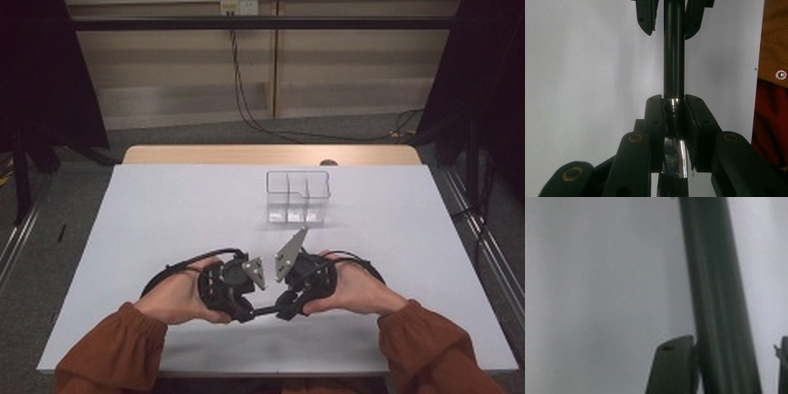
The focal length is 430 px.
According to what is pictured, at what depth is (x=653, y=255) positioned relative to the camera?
16.5cm

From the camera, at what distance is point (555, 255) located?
0.575 feet

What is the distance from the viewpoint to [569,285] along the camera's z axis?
0.17 meters

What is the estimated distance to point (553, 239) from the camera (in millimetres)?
177

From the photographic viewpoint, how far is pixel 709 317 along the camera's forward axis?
3.45 inches

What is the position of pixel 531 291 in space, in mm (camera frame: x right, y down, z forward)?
(-47, -1, 173)

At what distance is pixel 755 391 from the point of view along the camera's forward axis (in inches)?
3.26

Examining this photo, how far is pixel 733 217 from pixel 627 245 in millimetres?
41

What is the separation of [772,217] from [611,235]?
0.06 meters

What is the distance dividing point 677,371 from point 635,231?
0.09 m

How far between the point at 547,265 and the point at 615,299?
3.2cm

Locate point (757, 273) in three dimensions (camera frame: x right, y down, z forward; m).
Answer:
(0.036, -0.008, 0.153)

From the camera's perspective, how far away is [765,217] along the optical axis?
15.9cm

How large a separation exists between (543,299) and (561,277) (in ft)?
0.04

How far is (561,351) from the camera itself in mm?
163

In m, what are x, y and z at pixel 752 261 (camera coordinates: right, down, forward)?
(0.035, -0.012, 0.155)

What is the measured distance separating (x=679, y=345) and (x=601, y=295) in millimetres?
74

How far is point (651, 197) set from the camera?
173 mm
